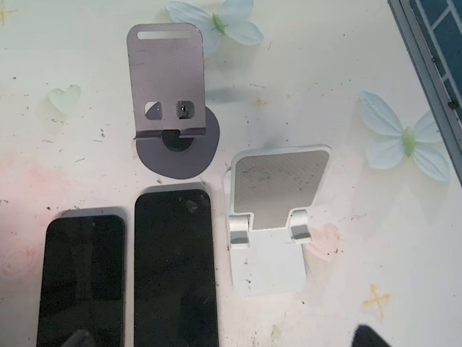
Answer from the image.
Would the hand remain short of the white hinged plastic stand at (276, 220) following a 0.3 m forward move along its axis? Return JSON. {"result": false}
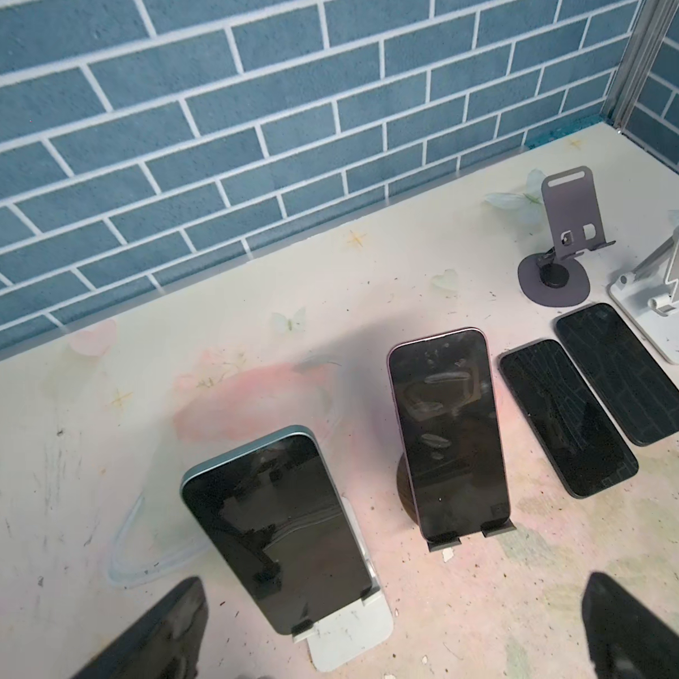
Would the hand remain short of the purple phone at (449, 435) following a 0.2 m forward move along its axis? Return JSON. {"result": false}
